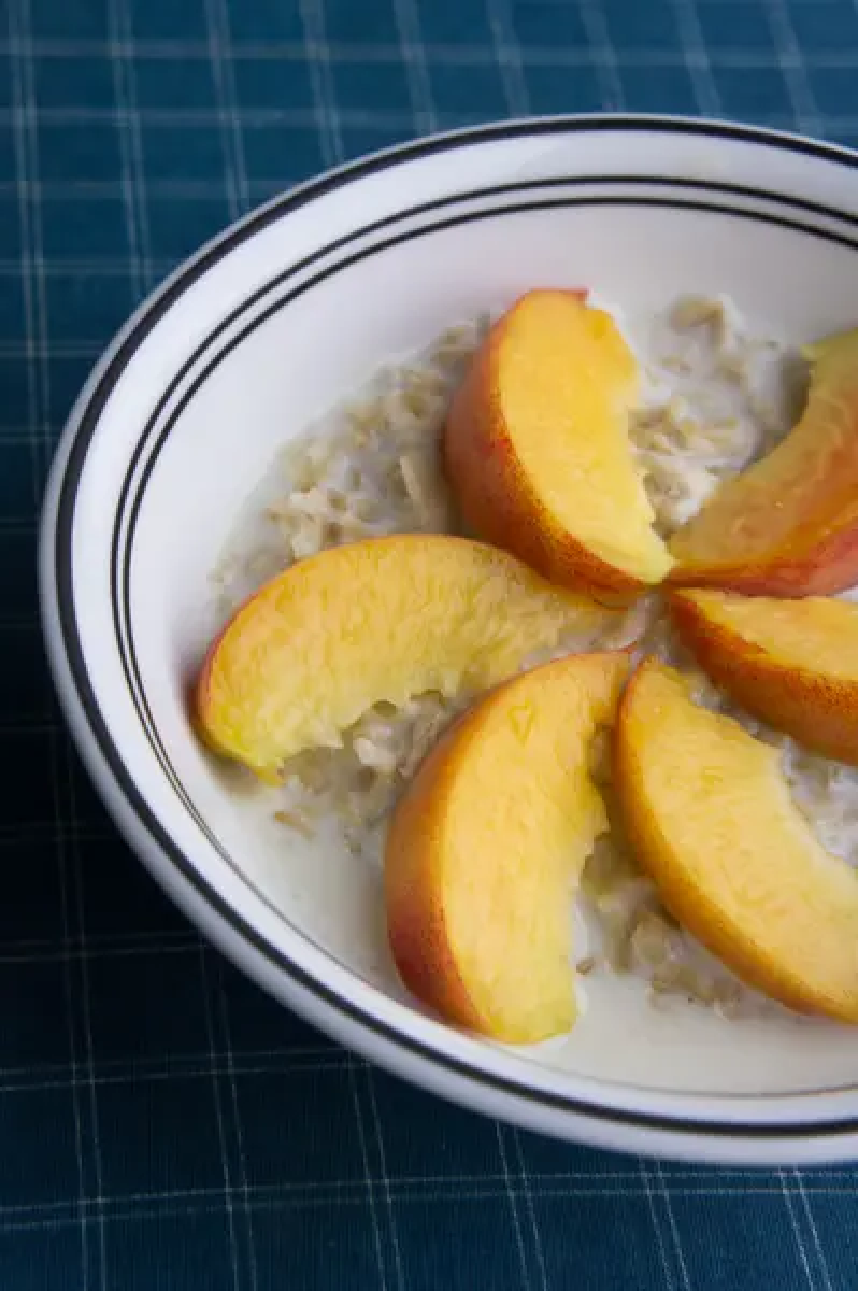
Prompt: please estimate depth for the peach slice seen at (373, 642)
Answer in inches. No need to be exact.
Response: 15 inches, roughly.

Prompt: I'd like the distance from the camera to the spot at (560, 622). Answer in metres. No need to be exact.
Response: About 0.38 metres.

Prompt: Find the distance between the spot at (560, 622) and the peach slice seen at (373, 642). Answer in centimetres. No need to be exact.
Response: Roughly 3 centimetres.

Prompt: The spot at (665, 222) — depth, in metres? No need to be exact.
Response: It's about 0.42 metres away.

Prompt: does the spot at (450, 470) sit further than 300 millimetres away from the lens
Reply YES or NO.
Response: YES

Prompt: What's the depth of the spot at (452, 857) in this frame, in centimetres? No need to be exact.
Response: Estimated at 35 centimetres.

